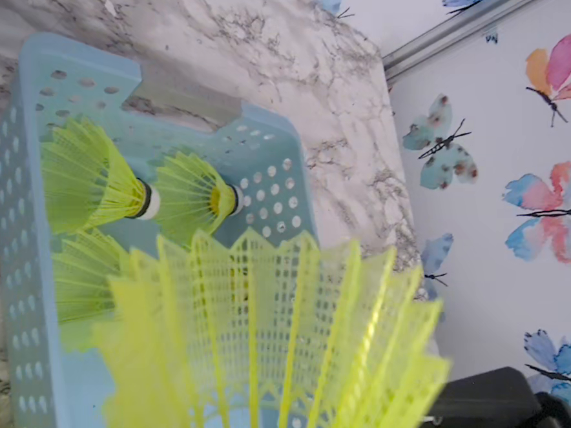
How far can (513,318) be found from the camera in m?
0.680

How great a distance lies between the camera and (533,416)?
0.174 meters

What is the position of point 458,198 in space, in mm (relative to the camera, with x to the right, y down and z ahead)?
(281, -19, 748)

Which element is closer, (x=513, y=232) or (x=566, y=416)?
(x=566, y=416)

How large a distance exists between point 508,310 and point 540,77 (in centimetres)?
32.8

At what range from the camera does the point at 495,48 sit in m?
0.738

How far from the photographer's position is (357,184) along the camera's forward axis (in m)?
0.612

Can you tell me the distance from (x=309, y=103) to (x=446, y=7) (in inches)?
12.43

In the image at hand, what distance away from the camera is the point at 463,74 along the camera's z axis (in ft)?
2.504

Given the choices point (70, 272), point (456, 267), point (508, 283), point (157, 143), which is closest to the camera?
point (70, 272)

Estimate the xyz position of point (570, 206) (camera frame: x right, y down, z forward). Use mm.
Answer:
(400, -5, 653)

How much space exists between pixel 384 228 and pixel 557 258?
25.2 centimetres

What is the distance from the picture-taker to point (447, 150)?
0.767 metres

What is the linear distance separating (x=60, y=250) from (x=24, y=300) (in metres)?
0.059

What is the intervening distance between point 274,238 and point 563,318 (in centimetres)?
50.7

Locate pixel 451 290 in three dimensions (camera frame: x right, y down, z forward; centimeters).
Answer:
(27.3, 12.4, 73.9)

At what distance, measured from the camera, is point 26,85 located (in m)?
0.197

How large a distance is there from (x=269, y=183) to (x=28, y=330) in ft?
0.714

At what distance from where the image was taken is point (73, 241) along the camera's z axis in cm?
24.8

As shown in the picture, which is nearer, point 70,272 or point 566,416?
point 566,416

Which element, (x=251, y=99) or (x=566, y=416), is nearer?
(x=566, y=416)

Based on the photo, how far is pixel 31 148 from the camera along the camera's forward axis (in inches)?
7.55

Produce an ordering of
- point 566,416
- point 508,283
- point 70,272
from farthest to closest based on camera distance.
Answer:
point 508,283 → point 70,272 → point 566,416
